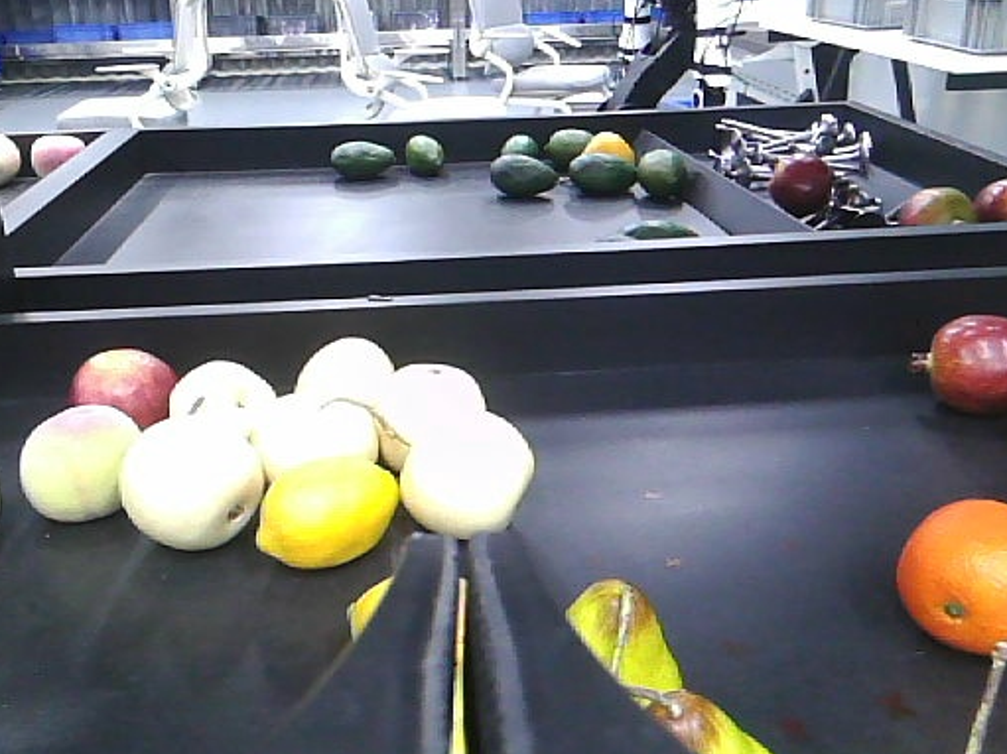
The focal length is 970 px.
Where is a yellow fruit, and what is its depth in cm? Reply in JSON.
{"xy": [326, 512], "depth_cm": 57.4}
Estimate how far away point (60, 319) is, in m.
0.810
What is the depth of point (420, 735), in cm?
7.5
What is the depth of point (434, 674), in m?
0.085
